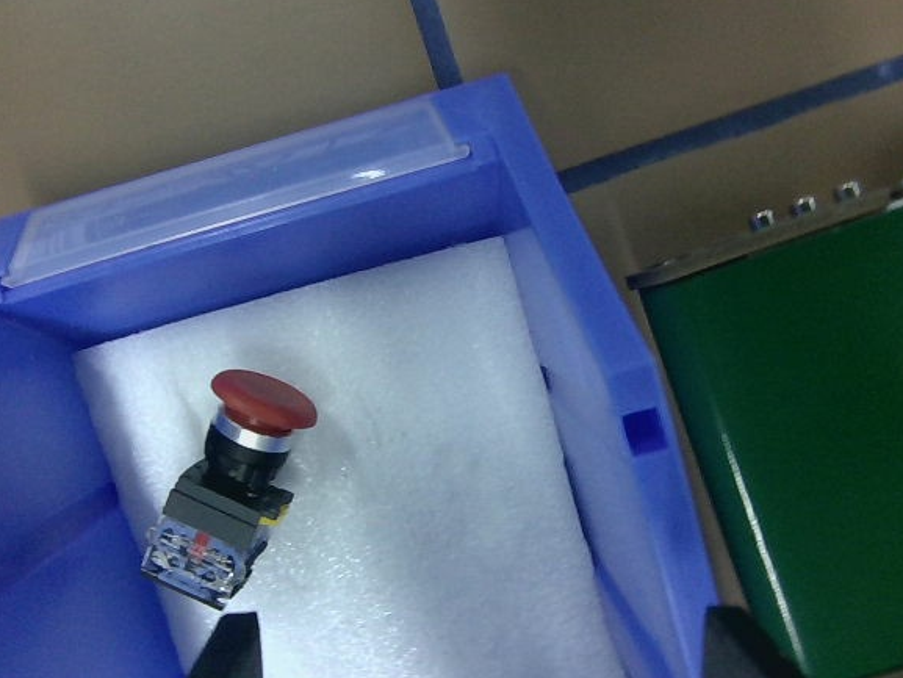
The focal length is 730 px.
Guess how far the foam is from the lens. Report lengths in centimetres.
About 28.1 centimeters
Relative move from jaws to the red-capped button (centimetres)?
6.4 centimeters to the left, 3.6 centimeters up and 8.4 centimeters forward
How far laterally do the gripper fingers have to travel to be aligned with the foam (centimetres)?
1.3 centimeters to the left
